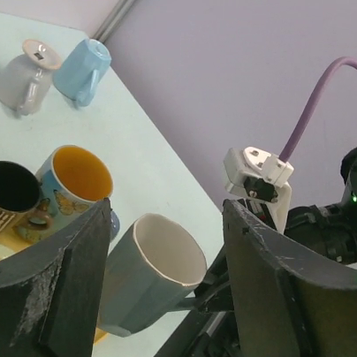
How far must the end effector move forward until its tips are level with the grey mug near (150, 278)?
1: 0.8 centimetres
2: 5.4 centimetres
3: 1.5 centimetres
4: 2.9 centimetres
Answer:
4
How far apart sideways are the gripper tips and the grey mug near (150, 278), and in what direction?
Answer:
1.4 centimetres left
